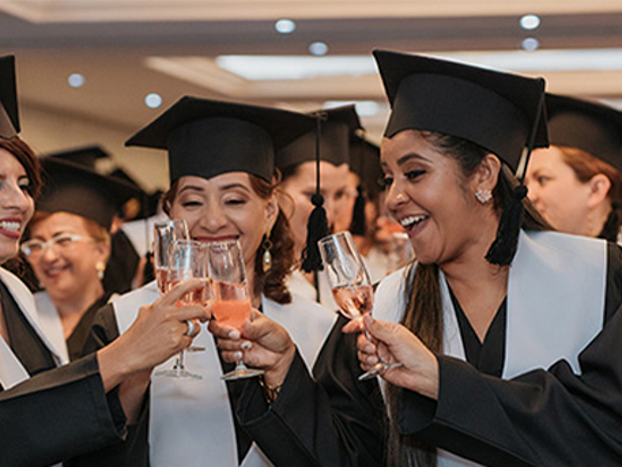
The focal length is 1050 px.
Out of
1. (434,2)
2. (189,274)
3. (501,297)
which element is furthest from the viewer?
(434,2)

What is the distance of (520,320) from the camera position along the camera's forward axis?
325 centimetres

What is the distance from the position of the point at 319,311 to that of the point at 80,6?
5359mm

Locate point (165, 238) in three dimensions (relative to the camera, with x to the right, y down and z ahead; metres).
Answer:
(-0.39, 0.01, 2.88)

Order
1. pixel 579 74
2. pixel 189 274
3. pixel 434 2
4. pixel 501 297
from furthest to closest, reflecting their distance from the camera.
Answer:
pixel 579 74 → pixel 434 2 → pixel 501 297 → pixel 189 274

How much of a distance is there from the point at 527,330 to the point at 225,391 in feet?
3.30

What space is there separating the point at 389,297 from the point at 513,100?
0.75 m

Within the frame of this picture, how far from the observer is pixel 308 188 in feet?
17.8

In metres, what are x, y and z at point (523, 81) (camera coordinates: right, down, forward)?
(0.66, -0.47, 3.21)

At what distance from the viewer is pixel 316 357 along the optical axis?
352 centimetres

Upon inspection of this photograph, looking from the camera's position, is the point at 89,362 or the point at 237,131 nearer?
the point at 89,362

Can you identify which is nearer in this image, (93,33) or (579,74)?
(93,33)

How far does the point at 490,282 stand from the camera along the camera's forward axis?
3.40 meters

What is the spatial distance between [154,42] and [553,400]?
628 cm

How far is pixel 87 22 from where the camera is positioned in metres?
8.26

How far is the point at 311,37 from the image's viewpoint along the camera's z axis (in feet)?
27.8

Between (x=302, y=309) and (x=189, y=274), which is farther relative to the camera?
(x=302, y=309)

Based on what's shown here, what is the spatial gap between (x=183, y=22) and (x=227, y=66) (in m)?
4.45

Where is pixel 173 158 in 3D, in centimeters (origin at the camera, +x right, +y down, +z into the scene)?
(-48, -26, 371)

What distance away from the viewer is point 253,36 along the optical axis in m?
8.38

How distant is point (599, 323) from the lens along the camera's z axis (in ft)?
10.5

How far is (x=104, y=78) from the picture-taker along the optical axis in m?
12.2

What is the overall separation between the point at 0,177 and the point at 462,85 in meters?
1.50
